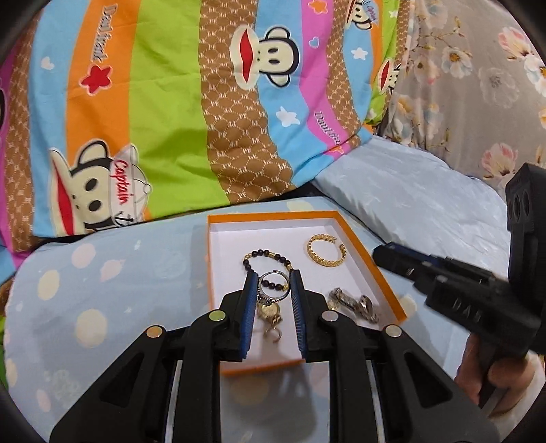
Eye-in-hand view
viewer distance to the surface at (425, 99):
0.692 meters
the surface at (425, 99)–the surface at (381, 297) distance:
1.029 meters
depth order the surface at (384, 323) vs the surface at (326, 391) - farther:
the surface at (384, 323)
Distance (the surface at (119, 290), the surface at (384, 323)):
0.320 meters
front-most of the surface at (381, 297), the surface at (119, 290):
the surface at (119, 290)
point-to-point distance the surface at (326, 391)–the surface at (189, 284):
0.189 meters
